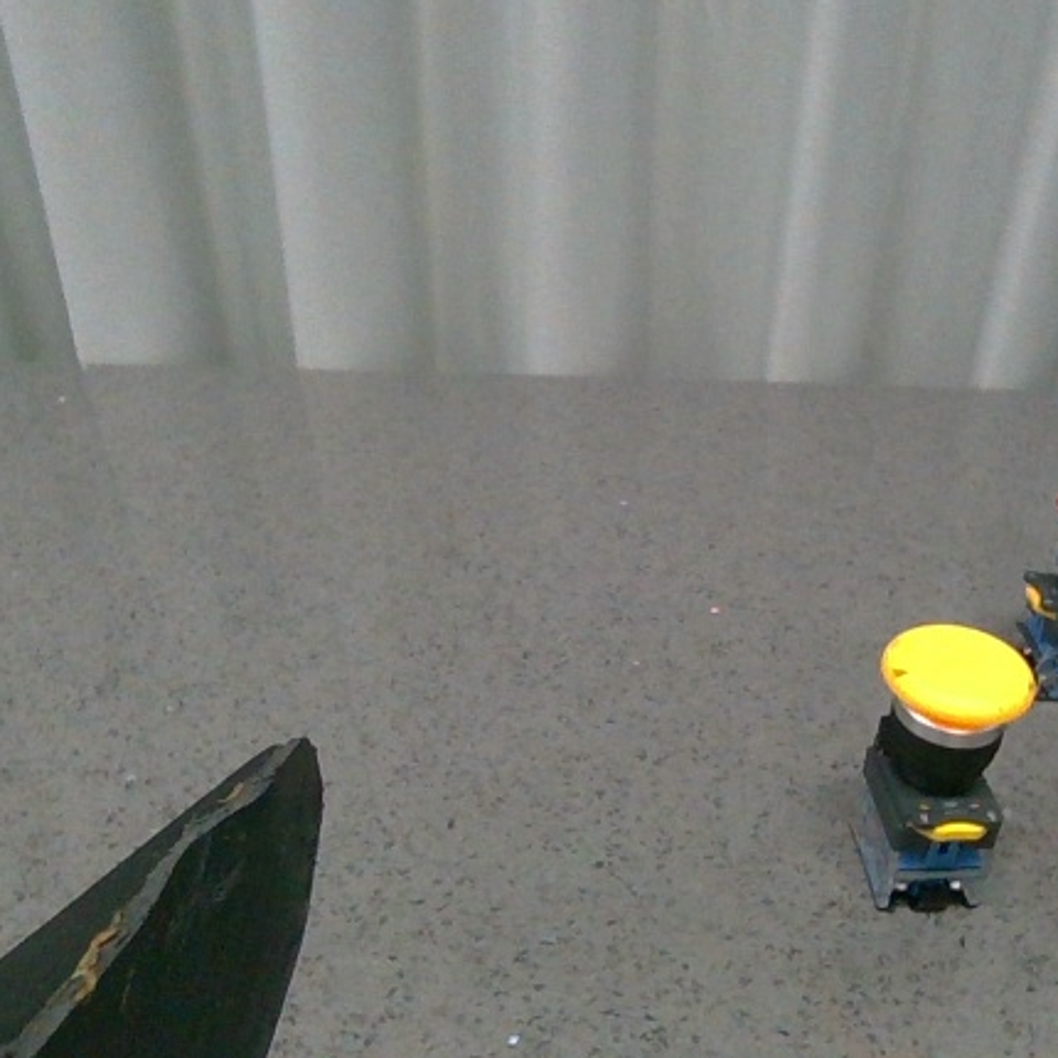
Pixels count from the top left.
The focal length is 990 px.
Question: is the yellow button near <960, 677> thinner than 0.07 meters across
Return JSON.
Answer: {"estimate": true}

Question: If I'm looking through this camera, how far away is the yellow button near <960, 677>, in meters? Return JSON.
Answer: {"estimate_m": 0.251}

